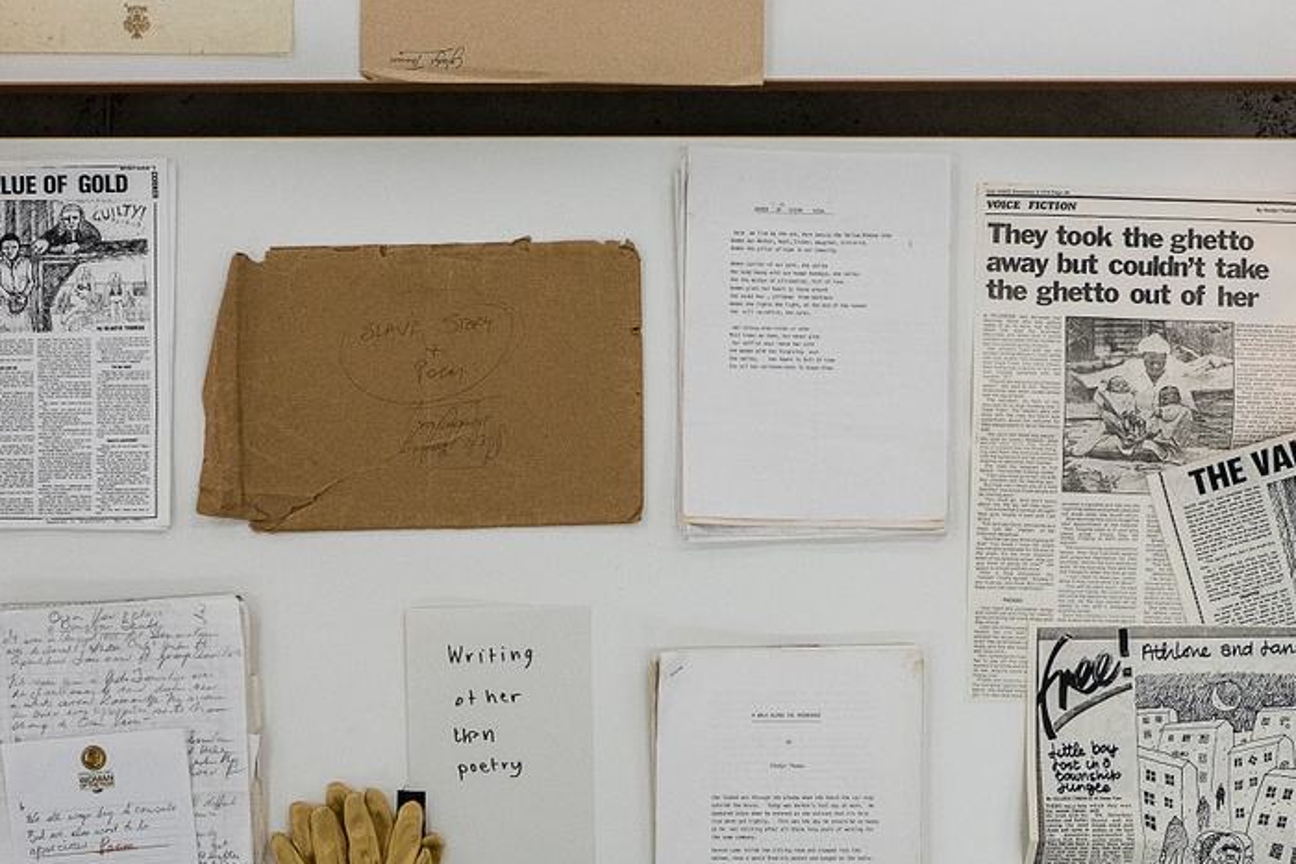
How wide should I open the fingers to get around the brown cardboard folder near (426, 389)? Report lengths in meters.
0.2 metres

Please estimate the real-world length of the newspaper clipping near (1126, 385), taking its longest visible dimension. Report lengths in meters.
0.4 metres

